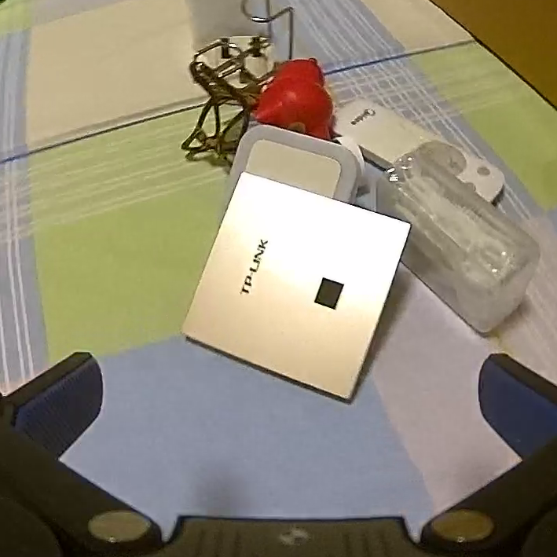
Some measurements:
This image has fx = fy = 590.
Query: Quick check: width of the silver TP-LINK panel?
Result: 9 cm
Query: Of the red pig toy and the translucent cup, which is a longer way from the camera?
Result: the translucent cup
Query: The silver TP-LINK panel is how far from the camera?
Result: 27 cm
